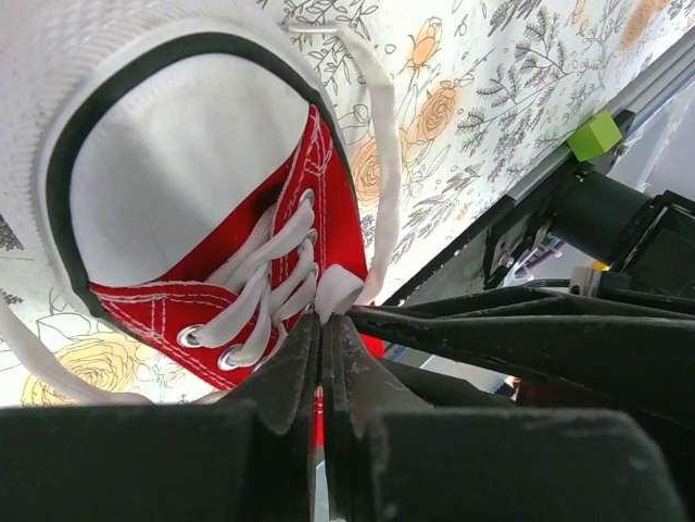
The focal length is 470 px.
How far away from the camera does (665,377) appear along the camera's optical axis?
0.10 meters

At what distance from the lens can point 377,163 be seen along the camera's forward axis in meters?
0.21

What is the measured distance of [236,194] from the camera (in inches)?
4.25

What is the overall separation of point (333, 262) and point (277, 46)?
3.07 inches

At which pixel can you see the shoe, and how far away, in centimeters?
(198, 163), 9.3 centimeters

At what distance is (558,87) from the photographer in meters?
0.31

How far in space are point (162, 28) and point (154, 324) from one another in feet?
0.22

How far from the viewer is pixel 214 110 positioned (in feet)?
0.29

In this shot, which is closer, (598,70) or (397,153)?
(397,153)

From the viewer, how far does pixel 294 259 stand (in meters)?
0.14

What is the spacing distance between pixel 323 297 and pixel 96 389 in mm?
90

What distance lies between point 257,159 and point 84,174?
0.04m

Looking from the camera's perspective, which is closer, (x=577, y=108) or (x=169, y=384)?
(x=169, y=384)

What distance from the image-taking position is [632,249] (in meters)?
0.35

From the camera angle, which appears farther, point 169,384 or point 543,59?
point 543,59

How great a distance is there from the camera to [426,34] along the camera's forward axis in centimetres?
19.0

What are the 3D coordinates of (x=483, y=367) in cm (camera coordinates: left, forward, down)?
(-3.8, 13.2, 3.0)

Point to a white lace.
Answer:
[341,291]

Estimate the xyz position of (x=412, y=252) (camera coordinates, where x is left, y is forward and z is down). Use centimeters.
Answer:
(-3.9, 29.0, -0.5)
